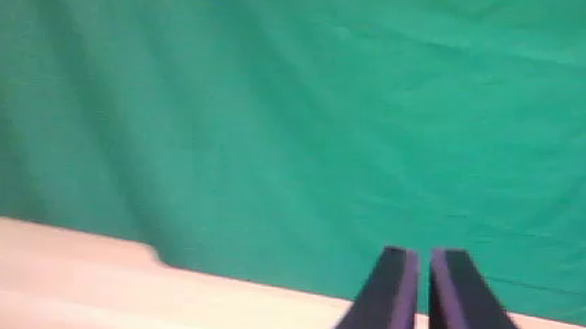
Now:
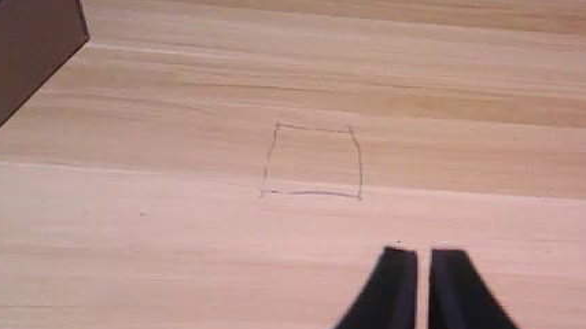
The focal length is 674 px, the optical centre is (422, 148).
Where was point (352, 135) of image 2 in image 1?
out of view
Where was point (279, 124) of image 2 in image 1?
out of view
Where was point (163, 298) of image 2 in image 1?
out of view
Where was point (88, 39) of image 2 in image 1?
out of view
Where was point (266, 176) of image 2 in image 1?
out of view
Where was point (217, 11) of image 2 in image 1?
out of view
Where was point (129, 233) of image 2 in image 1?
out of view
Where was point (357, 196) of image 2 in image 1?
out of view
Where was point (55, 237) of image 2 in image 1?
out of view
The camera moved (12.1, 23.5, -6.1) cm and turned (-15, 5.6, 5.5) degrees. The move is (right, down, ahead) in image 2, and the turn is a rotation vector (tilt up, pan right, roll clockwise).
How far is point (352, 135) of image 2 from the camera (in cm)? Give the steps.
In image 1: out of view, so can't triangulate
Estimated depth ≈ 51.7 cm
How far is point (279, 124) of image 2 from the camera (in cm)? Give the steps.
In image 1: out of view, so can't triangulate
Estimated depth ≈ 52.0 cm
